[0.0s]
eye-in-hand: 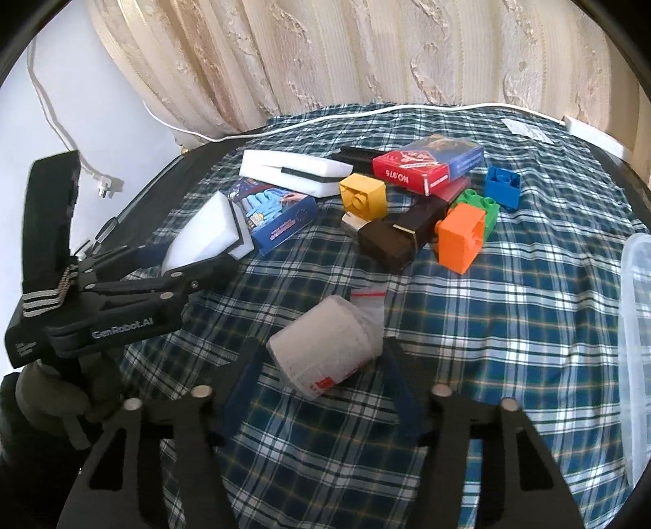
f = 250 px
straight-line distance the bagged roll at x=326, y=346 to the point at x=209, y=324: 11.1 centimeters.
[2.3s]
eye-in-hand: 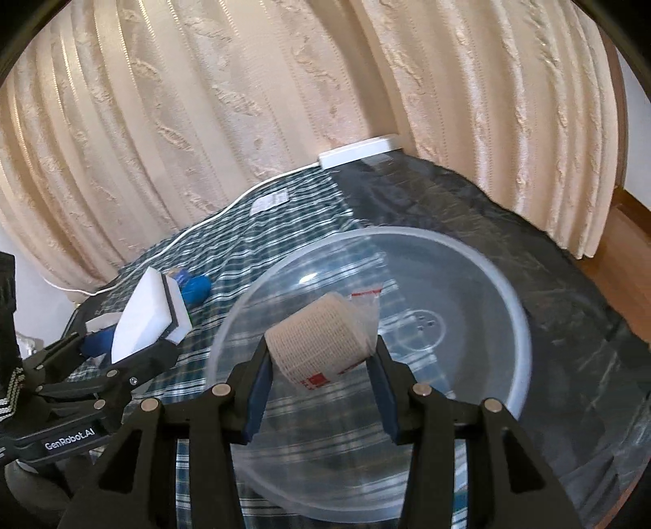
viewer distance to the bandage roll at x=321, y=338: 10.0 centimeters.
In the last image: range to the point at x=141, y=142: 38.9 centimeters.
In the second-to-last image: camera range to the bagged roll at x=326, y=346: 10.1 centimeters.
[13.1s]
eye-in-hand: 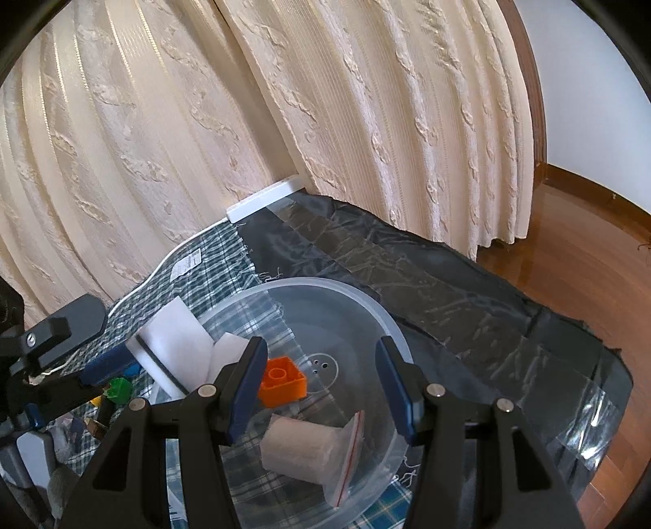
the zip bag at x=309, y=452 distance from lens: 11.1 centimeters.
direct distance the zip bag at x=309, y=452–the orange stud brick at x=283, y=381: 6.0 centimeters.
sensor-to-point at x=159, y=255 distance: 50.0 centimeters.
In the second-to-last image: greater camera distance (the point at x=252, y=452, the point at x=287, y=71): The point at x=287, y=71.
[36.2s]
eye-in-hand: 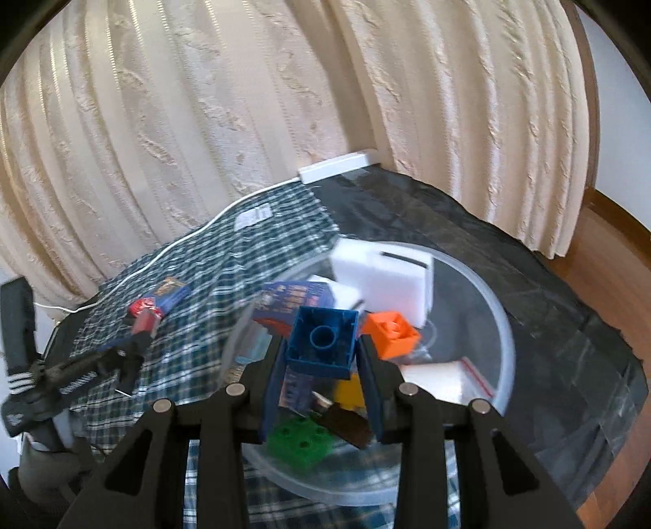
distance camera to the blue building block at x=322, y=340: 12.4 centimeters.
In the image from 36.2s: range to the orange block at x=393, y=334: 17.4 centimeters.
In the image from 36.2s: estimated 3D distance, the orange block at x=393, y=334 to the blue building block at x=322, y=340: 7.3 centimeters.
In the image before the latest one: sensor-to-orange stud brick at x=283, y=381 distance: 16.3 centimeters.
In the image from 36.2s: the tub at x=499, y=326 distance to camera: 14.3 centimeters.
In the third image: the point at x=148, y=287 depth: 45.5 centimeters.
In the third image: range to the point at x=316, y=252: 31.7 centimeters.
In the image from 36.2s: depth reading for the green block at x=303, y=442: 13.1 centimeters.
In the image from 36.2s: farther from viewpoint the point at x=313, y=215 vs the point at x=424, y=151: The point at x=424, y=151.
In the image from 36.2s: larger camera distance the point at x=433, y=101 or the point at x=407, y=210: The point at x=433, y=101.
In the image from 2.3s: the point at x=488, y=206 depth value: 24.1 centimeters.
